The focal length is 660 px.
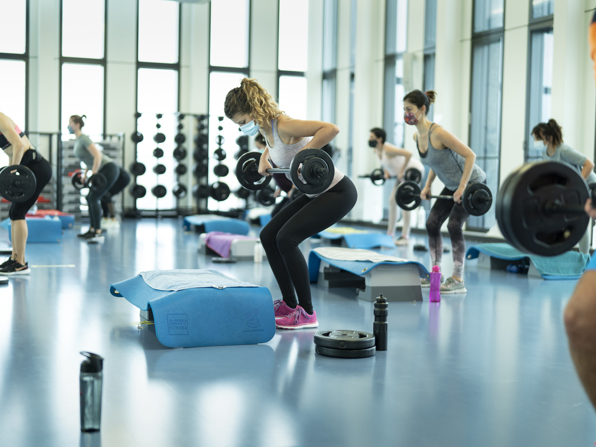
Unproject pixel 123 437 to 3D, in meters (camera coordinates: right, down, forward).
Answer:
(-0.53, 0.65, 1.98)

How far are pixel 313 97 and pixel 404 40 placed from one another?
10.2ft

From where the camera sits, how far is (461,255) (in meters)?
5.08

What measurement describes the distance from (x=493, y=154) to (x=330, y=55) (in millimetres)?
5145

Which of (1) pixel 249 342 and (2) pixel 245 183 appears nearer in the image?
(1) pixel 249 342

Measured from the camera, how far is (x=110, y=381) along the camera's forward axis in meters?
2.56

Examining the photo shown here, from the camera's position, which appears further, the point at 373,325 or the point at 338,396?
the point at 373,325

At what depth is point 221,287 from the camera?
10.6ft

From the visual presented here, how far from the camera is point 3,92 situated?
1235 centimetres

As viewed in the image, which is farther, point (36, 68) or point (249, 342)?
point (36, 68)

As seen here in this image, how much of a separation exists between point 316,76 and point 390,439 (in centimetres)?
1234

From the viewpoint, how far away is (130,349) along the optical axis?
10.1ft

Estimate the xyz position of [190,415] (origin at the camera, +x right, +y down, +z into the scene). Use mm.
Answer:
(-359, 641, 2196)

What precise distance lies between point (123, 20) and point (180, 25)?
113 centimetres

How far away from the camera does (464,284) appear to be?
543cm

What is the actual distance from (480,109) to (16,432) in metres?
8.76

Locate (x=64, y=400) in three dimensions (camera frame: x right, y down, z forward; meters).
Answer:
(-0.83, 0.62, 2.31)

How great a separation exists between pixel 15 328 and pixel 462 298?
302 cm

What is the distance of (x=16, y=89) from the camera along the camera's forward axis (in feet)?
40.9

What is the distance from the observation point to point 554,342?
11.4 feet

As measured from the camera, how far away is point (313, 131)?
132 inches

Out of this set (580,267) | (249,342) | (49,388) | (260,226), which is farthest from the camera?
(260,226)

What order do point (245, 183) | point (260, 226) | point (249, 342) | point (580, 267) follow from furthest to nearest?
point (260, 226)
point (580, 267)
point (245, 183)
point (249, 342)
